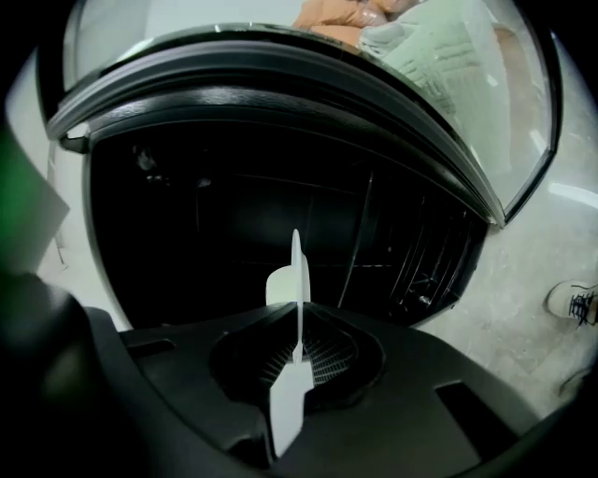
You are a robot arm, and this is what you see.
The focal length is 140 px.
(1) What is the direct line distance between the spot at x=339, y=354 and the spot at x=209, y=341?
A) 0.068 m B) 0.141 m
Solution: A)
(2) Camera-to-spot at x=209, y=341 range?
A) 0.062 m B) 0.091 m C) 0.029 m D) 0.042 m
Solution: D)
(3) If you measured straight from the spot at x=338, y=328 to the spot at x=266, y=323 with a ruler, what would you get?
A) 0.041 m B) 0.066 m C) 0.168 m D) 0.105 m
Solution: A)
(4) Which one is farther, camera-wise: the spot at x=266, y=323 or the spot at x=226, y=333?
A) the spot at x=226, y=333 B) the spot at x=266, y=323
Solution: B)
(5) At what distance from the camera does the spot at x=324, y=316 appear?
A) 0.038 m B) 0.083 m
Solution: B)
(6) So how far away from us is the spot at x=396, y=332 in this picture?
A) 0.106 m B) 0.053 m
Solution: B)
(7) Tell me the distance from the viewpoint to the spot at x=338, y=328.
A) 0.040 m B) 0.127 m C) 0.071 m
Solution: C)
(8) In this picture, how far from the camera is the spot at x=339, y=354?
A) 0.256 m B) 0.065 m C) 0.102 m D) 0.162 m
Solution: B)
